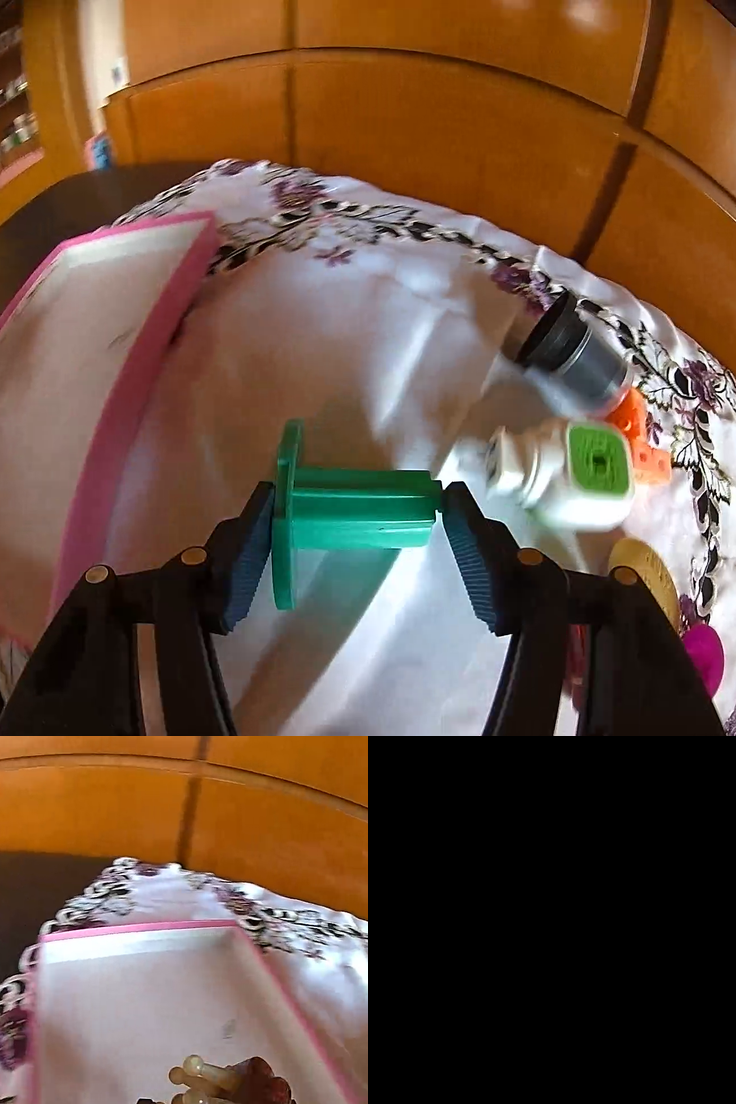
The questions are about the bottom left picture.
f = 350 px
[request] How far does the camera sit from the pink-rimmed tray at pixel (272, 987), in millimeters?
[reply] 276 mm, roughly.
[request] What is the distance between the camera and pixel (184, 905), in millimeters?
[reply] Roughly 423 mm.
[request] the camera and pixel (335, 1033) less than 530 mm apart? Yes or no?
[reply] Yes.
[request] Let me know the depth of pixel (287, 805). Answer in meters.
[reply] Estimated at 0.488 m.
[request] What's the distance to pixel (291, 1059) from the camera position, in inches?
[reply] 9.4 in, roughly.
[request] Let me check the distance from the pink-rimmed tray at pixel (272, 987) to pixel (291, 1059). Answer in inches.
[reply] Around 2.5 in, point to point.
